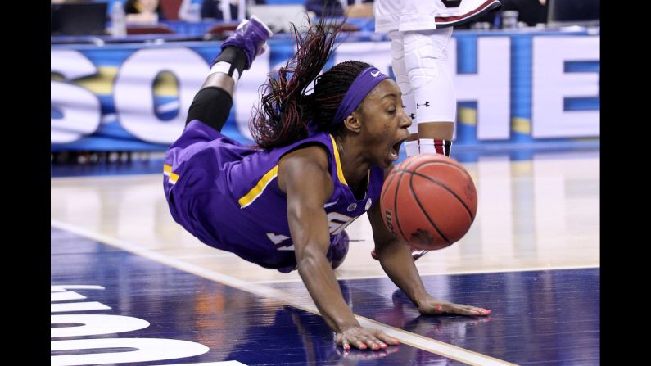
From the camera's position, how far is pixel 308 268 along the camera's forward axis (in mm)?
3152

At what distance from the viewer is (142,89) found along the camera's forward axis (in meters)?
10.5

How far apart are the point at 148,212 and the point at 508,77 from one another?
17.8ft

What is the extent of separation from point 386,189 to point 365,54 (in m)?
7.59

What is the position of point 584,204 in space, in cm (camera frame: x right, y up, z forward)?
(173, -14, 688)

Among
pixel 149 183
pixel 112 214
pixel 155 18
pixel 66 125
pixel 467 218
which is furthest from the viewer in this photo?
pixel 155 18

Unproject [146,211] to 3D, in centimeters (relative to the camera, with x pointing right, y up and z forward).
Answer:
(-122, -20, 701)

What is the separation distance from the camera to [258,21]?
17.4 ft

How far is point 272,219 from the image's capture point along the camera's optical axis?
3684 millimetres

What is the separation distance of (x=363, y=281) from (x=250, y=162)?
951 millimetres

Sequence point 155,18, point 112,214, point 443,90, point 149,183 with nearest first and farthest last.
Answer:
point 443,90 < point 112,214 < point 149,183 < point 155,18

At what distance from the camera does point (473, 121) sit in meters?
11.2

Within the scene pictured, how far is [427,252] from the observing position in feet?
16.2

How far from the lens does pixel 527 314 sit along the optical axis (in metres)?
3.51

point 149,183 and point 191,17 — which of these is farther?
point 191,17

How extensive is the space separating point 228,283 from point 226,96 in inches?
38.9

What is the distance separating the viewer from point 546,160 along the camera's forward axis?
9.95 m

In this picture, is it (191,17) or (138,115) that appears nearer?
(138,115)

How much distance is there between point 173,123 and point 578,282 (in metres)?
6.99

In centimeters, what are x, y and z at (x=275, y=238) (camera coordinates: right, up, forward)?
(-18, -21, 380)

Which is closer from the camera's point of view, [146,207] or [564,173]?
[146,207]

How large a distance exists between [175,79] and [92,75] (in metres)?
0.84

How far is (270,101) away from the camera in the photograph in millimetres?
3691
